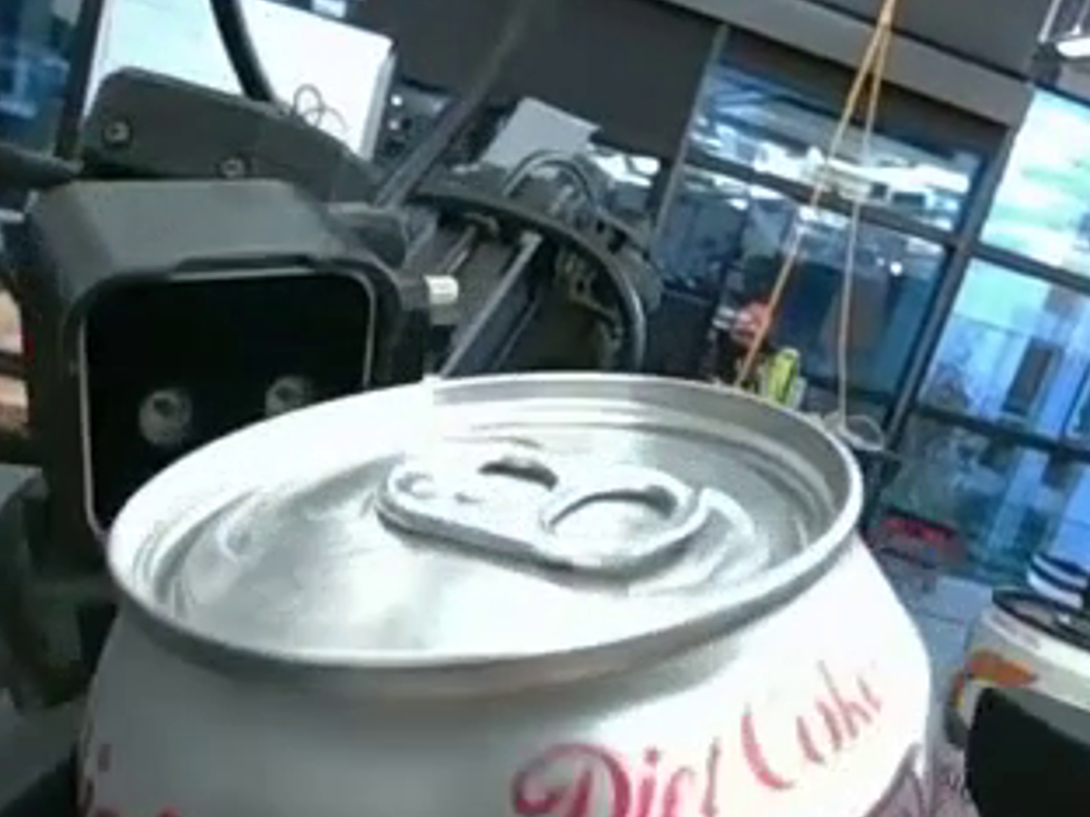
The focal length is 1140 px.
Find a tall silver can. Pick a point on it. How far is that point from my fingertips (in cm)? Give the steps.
Where the fingertips would meet: at (591, 744), depth ≈ 10.9 cm
Tall silver can: at (501, 759), depth ≈ 6.6 cm
Ahead = object depth - fingertip depth = 6.6 - 10.9 = -4.3 cm
Right of the fingertips ≈ -0.9 cm
Down from the fingertips ≈ -0.6 cm
Distance = sqrt(ahead^2 + right^2 + down^2) = sqrt((-4.3)^2 + (-0.9)^2 + (-0.6)^2) = 4.4 cm
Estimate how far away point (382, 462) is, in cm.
9.6
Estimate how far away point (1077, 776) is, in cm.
9.1
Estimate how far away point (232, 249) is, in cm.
15.9
